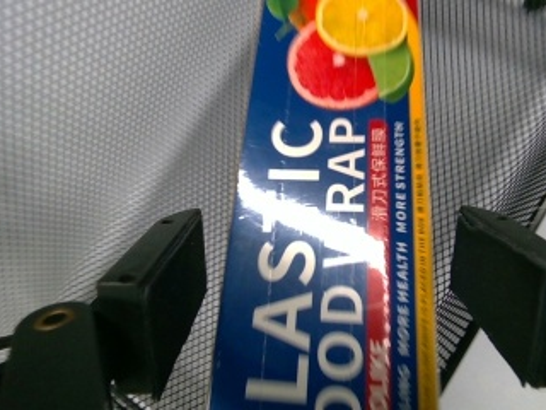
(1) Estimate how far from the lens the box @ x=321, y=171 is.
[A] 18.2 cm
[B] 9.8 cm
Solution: [B] 9.8 cm
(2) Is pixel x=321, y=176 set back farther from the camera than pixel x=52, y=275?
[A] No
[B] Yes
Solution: [A] No
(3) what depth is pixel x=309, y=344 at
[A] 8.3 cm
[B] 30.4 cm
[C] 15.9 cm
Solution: [A] 8.3 cm
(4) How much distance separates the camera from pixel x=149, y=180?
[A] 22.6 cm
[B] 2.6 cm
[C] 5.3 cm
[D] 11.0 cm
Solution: [A] 22.6 cm
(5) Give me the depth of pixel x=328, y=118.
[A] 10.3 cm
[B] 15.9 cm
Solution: [A] 10.3 cm
